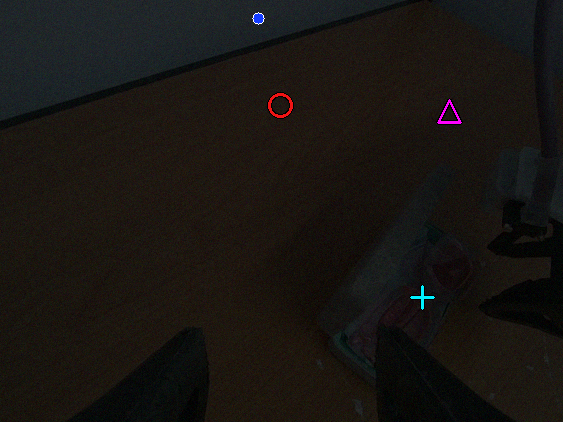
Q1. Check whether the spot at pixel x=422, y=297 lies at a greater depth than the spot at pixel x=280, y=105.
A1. No

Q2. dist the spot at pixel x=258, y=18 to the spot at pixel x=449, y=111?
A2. 29.2 cm

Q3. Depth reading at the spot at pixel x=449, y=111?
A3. 52.0 cm

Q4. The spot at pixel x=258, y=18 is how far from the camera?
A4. 53.5 cm

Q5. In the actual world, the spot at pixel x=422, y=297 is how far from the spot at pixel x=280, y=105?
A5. 27.5 cm

